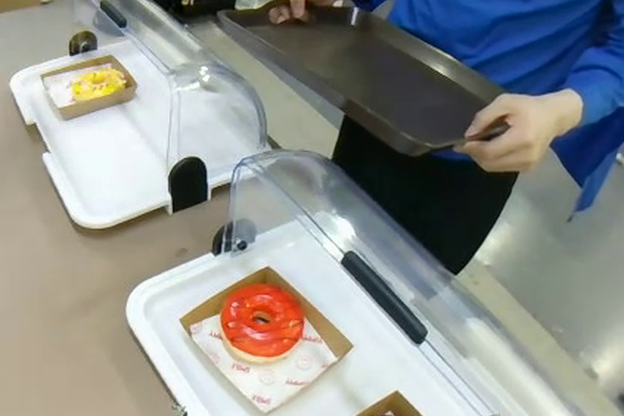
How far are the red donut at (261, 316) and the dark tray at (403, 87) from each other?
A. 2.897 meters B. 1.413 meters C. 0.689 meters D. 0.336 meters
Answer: D
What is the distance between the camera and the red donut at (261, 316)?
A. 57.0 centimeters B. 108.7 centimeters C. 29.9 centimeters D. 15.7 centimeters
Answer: A
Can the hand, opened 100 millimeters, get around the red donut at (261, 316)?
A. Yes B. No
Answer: A
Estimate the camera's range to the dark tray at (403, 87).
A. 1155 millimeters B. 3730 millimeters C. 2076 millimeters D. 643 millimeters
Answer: D
